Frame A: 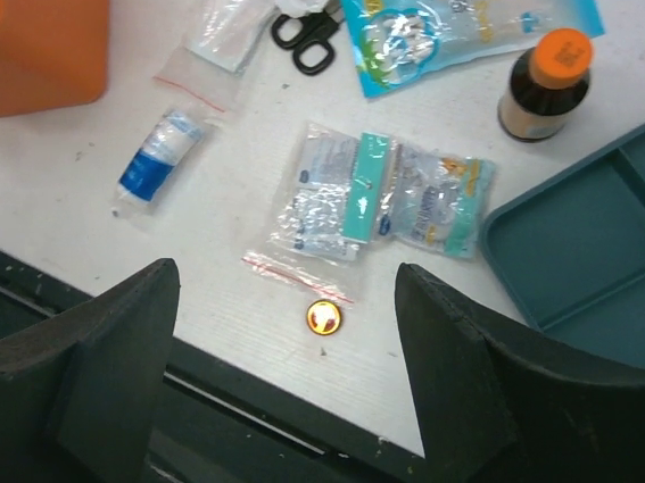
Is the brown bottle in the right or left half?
right
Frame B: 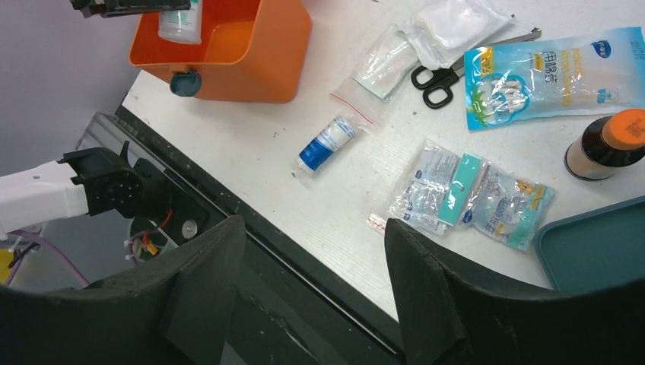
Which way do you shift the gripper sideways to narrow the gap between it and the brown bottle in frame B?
right
